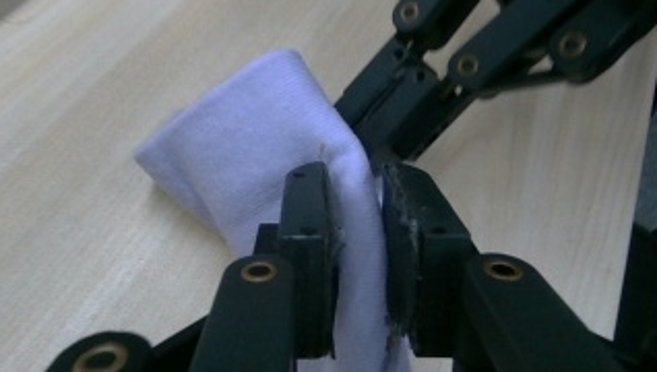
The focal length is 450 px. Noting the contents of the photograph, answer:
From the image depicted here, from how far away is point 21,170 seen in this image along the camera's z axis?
13.3 centimetres

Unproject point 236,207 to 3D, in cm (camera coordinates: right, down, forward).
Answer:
(-2.0, 0.5, 9.9)

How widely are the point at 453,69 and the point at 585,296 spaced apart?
97 millimetres

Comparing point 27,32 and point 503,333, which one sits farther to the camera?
point 27,32

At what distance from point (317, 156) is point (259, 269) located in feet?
0.116

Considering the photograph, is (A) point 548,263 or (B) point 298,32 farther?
(B) point 298,32

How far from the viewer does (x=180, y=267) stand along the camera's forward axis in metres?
0.131

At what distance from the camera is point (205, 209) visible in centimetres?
11.5

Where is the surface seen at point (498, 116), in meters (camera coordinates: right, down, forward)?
(0.068, -0.028, 0.179)

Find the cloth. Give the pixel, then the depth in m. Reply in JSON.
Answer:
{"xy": [244, 145], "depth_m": 0.093}

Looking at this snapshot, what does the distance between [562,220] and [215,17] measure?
15.1cm

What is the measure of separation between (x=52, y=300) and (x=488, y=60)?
0.128 meters

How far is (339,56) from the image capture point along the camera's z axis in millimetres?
176

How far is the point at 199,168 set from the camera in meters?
0.099

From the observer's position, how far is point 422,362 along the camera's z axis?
13.2 centimetres

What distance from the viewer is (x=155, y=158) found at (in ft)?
0.353

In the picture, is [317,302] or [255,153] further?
[255,153]

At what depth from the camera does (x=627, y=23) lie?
0.089m
